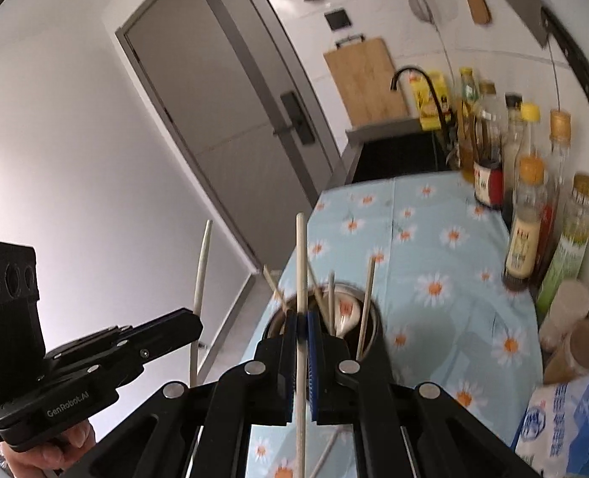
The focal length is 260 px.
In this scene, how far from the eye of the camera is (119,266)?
1139mm

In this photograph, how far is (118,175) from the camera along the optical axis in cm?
116.0

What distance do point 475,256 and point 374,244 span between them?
0.204 m

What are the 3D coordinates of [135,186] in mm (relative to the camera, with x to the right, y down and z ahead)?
(-902, -311, 1255)

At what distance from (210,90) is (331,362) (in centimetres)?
143.6

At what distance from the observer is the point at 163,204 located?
1417mm

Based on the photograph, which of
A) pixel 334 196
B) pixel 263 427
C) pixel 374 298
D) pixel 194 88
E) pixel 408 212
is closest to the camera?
pixel 263 427

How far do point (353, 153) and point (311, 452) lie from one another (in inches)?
37.52

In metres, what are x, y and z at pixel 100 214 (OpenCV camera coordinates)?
(-0.998, -0.144, 1.065)

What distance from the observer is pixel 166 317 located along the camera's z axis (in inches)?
5.51

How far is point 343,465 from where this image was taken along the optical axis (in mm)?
213

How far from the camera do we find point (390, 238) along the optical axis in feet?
1.631

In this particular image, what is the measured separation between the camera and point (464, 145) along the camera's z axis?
482 millimetres

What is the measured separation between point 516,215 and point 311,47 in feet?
3.374

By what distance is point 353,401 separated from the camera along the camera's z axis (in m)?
0.067

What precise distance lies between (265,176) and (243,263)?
2.643 ft

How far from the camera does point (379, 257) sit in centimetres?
46.9

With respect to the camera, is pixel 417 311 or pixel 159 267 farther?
pixel 159 267

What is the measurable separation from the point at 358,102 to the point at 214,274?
1.378m

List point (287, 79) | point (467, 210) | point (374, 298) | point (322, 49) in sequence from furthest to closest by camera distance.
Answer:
point (287, 79) > point (322, 49) > point (467, 210) > point (374, 298)

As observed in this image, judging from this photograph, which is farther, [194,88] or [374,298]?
[194,88]

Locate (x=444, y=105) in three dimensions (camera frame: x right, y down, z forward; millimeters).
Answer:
(563, -515, 770)

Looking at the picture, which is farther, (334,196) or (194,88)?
(194,88)
